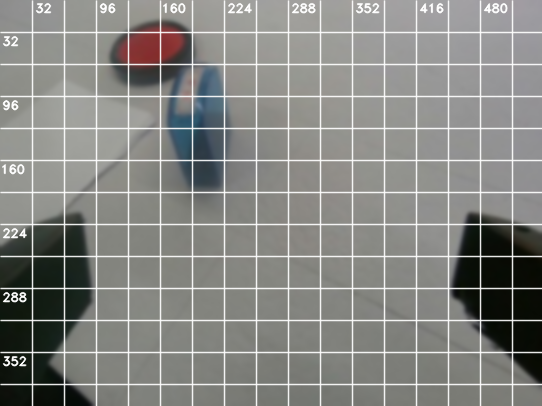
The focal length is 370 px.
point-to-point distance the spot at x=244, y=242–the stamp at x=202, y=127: 6.6 cm
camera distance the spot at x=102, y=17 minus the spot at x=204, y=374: 17.5 cm
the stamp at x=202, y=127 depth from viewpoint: 18.4 cm
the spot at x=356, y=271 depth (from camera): 19.1 cm
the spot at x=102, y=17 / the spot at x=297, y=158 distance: 26.0 cm
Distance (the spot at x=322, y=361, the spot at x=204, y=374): 5.5 cm
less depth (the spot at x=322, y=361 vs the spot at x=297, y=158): The spot at x=322, y=361
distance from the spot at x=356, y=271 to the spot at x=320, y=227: 3.0 cm
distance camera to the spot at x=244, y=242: 20.3 cm
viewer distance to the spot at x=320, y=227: 20.6 cm
